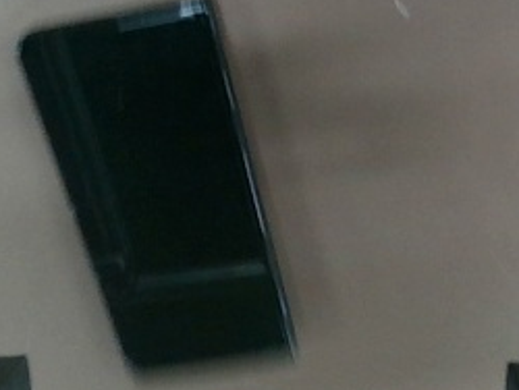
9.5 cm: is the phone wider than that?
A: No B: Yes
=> A
